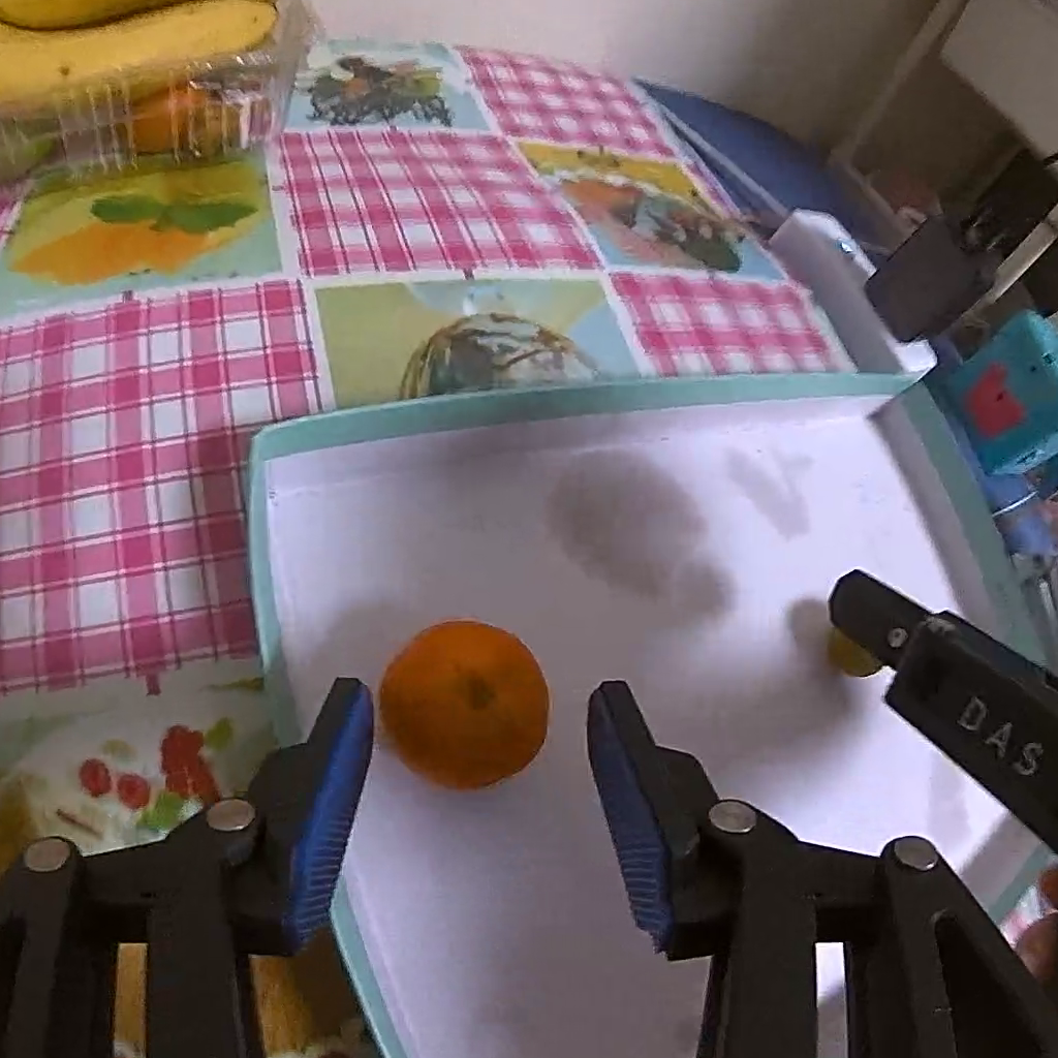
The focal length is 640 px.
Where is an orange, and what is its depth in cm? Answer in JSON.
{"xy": [465, 693], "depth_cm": 12.9}
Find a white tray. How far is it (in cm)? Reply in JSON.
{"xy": [660, 534], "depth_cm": 19.6}
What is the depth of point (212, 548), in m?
0.16
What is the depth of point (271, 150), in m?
0.24
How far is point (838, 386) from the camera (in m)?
0.23
